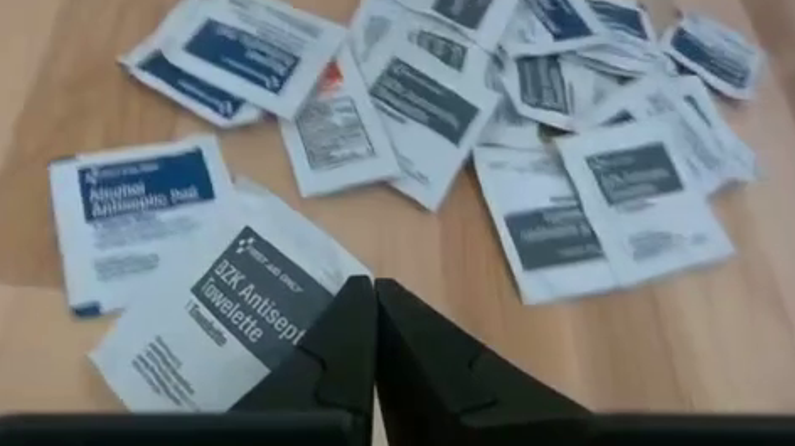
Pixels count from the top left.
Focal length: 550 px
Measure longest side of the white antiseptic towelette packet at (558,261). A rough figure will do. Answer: 5 cm
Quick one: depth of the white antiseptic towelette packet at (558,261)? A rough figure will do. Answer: 18 cm
